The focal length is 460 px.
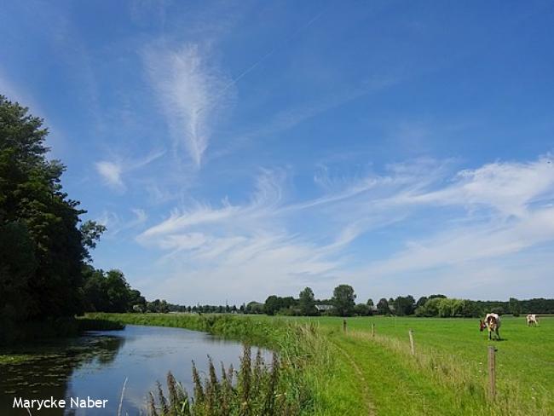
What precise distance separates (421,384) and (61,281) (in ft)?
111

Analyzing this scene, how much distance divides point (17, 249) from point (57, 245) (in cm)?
1094

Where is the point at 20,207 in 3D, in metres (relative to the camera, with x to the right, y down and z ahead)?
(-18.99, -0.03, 33.97)

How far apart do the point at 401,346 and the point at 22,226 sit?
23.3 m

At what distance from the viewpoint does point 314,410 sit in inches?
365

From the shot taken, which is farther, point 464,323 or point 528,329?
point 464,323

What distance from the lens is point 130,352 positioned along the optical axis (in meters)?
29.6

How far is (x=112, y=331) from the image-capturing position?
55531 mm

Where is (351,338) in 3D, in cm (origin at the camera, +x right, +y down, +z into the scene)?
(484, 843, 2983)

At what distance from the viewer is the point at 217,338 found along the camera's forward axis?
45.2m

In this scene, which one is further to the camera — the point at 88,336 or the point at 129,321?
the point at 129,321

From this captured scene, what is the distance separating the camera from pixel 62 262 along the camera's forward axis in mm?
38031

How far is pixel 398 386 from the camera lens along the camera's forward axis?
12.6 meters

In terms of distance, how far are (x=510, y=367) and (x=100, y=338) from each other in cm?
3521

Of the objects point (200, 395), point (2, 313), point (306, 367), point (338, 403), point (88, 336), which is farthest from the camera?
point (88, 336)

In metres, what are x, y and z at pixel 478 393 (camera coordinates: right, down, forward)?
(4.53, 4.16, 10.32)

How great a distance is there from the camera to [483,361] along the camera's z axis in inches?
704

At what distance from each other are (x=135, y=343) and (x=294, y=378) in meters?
28.5

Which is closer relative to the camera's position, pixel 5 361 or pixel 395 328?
pixel 5 361

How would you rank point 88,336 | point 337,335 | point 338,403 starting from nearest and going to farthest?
point 338,403 < point 337,335 < point 88,336

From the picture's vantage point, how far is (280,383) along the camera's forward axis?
438 inches

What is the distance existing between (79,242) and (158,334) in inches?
520

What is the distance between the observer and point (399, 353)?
59.8ft
